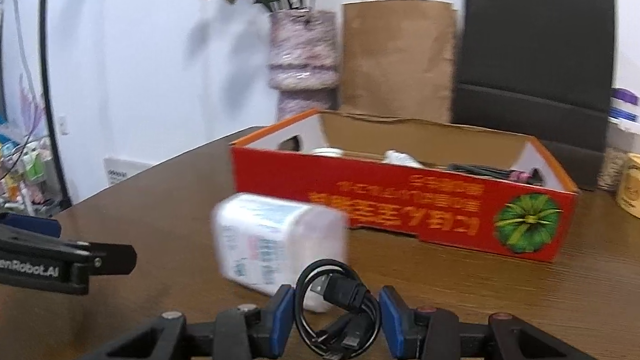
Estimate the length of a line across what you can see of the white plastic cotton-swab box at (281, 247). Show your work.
True span ≈ 9.3 cm
Edge pixels: (213, 236), (345, 258)
Span in the image = sqrt((345 - 213)^2 + (258 - 236)^2) = 134 px
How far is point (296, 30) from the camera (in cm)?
53.7
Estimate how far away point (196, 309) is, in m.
0.225
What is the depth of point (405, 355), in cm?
9.3
